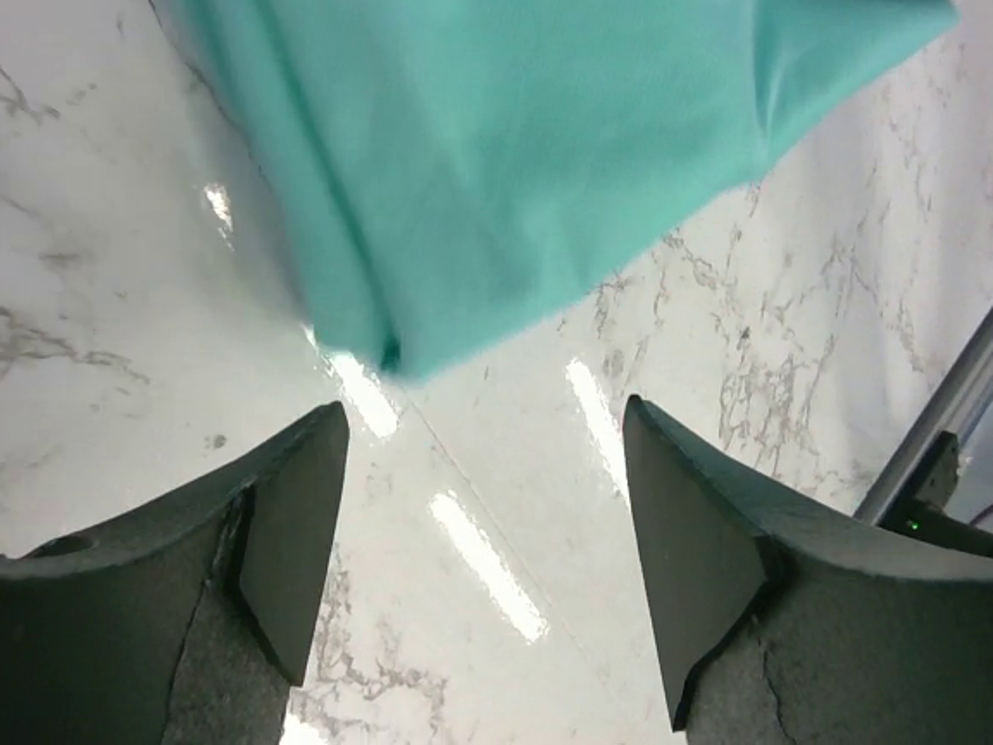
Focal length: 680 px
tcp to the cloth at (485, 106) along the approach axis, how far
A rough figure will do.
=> ~8 centimetres.
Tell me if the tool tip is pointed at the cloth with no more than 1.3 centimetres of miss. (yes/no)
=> No.
